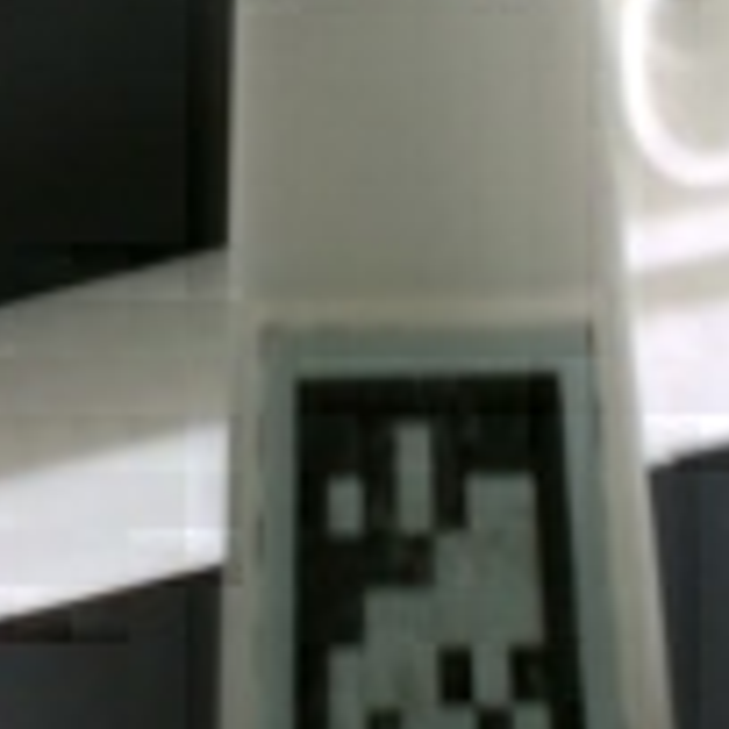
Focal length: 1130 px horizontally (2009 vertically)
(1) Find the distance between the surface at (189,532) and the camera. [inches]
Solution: about 8.4 inches
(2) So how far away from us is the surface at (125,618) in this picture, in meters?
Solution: about 0.271 meters
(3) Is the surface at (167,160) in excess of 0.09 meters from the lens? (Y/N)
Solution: Y
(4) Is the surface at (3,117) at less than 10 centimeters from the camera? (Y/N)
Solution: N
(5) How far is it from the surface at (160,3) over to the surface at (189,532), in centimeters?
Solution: about 5.5 centimeters
